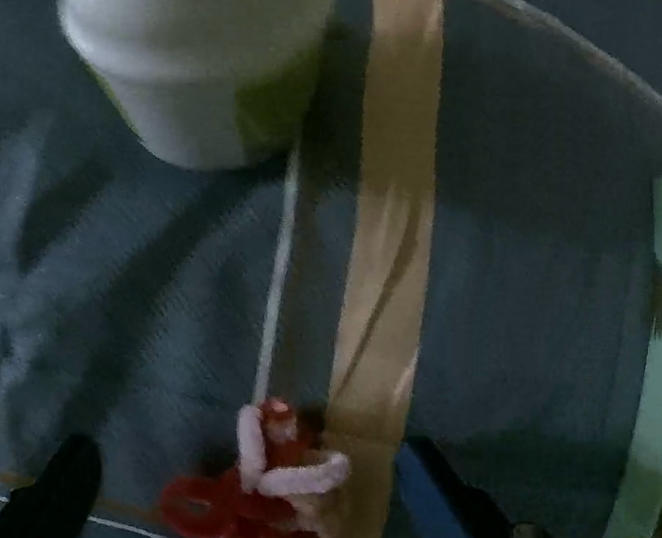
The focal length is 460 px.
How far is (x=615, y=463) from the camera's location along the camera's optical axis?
5.86 inches

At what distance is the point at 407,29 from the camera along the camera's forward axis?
14.2 centimetres

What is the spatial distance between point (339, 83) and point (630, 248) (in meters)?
0.13

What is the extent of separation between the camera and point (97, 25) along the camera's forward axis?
6.2 cm

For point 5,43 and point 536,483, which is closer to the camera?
point 5,43

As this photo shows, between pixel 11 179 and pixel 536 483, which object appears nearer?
pixel 11 179

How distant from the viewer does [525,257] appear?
0.14 metres

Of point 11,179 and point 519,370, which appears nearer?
point 11,179

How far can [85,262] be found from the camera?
118 mm

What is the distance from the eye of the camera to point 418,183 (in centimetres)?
13.8

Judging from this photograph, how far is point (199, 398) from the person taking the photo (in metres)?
0.12

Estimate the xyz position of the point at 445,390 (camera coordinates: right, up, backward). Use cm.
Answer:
(3.7, -3.7, -13.5)

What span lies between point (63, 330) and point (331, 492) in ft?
0.29

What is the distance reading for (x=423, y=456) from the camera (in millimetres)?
105

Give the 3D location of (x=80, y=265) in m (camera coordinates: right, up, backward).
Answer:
(-0.072, 0.002, -0.117)

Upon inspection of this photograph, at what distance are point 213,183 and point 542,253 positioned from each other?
0.11 m

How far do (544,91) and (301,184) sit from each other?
103 millimetres

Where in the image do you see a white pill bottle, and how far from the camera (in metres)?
(188, 1), 0.058 metres
